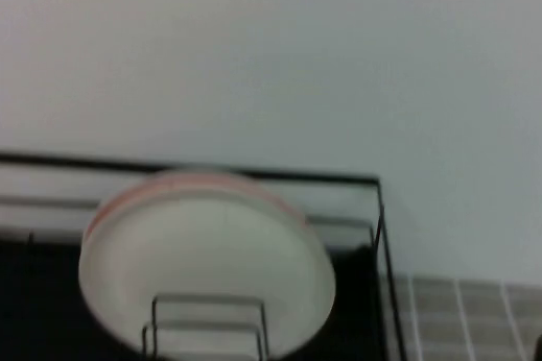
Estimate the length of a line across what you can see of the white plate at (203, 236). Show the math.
Physical size ≈ 18.1 cm
Edges: (79, 271), (332, 271)
Size in pixels = 332 - 79 = 253 px
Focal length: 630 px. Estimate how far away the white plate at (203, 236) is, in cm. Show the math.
Distance from the camera = focal length · physical size / size in pixels = 630 · 18.1 / 253 = 45.1 cm
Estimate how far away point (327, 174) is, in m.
0.569
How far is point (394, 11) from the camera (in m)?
0.470
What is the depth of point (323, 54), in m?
0.492
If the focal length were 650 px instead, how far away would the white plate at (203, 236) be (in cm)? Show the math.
Distance from the camera = focal length · physical size / size in pixels = 650 · 18.1 / 253 = 46.5 cm
